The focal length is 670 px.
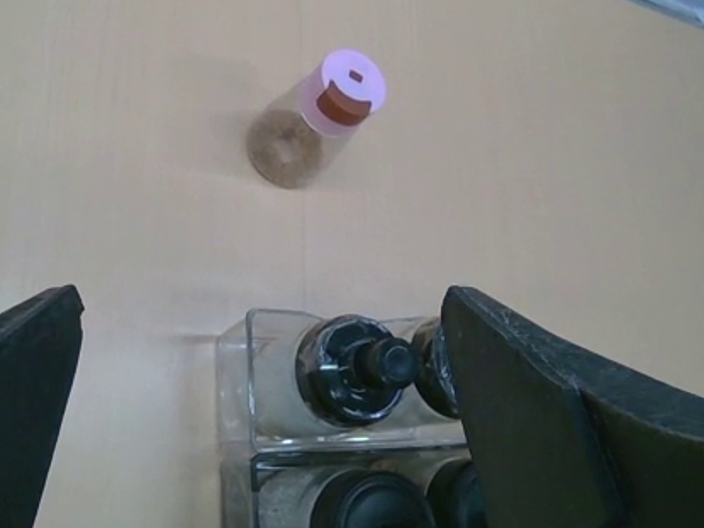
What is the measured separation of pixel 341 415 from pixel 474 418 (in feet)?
0.698

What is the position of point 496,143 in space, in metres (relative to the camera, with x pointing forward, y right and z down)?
(0.610, 0.129, -0.109)

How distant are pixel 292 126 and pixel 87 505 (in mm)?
262

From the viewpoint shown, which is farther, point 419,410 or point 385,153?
point 385,153

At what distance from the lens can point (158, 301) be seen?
0.421 m

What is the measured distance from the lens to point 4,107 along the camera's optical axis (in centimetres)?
40.2

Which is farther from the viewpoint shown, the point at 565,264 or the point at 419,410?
the point at 565,264

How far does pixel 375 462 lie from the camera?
0.398 meters

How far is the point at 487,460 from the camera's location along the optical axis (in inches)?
5.01

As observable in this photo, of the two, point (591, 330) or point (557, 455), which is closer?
point (557, 455)

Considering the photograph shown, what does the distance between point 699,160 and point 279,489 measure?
0.626m

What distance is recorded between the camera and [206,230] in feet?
1.473

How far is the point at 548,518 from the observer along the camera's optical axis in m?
0.098

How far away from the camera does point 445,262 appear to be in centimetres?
54.5

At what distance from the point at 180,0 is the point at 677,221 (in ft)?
1.769

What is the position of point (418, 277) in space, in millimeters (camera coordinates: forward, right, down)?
(527, 51, 10)

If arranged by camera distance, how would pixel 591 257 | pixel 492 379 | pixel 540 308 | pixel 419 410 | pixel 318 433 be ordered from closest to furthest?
pixel 492 379, pixel 318 433, pixel 419 410, pixel 540 308, pixel 591 257

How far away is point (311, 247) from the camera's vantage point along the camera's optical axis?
486 mm

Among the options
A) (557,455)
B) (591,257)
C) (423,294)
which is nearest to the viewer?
(557,455)

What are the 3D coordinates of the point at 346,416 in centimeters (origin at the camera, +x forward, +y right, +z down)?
(34.1, -0.3, 7.7)

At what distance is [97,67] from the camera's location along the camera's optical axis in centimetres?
44.0

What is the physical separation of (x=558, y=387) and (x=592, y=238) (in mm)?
583

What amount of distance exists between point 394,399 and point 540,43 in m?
0.480
